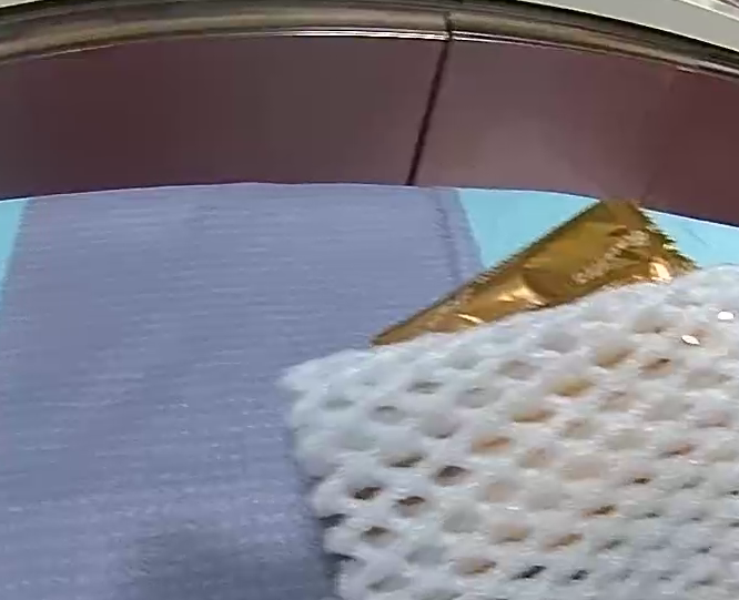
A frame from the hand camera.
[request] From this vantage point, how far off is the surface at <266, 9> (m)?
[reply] 0.435
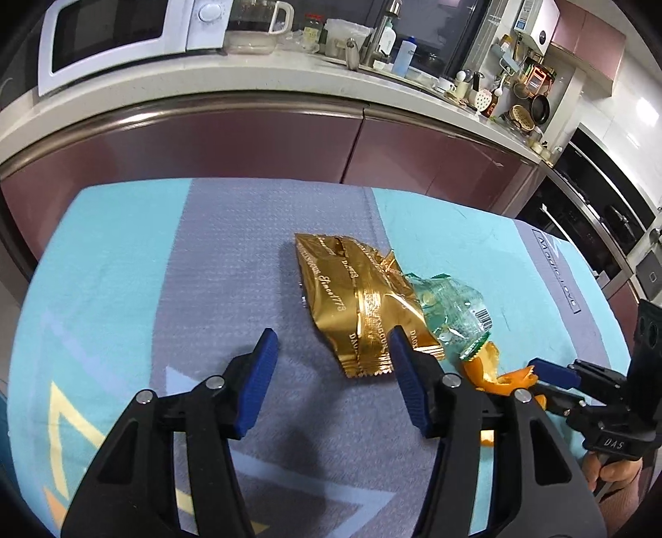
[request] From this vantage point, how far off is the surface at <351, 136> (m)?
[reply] 0.459
